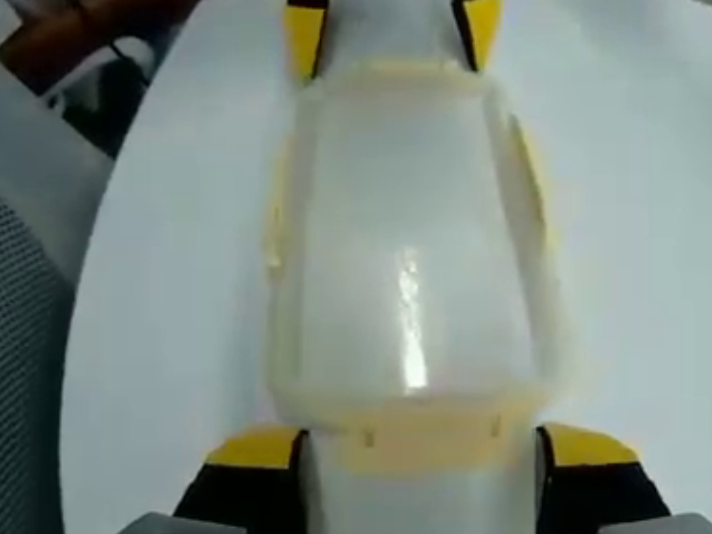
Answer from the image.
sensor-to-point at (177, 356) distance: 15.6 cm.
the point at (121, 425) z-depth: 14.4 cm.
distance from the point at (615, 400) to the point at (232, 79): 26.9 cm.
